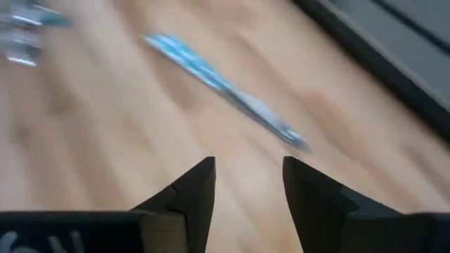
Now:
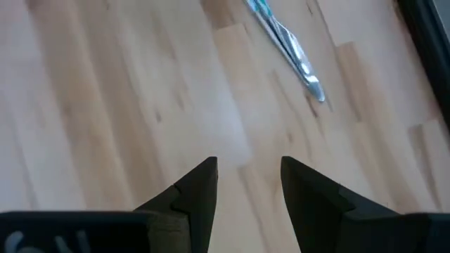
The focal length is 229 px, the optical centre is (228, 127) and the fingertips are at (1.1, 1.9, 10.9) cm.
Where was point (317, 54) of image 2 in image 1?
[289, 112]
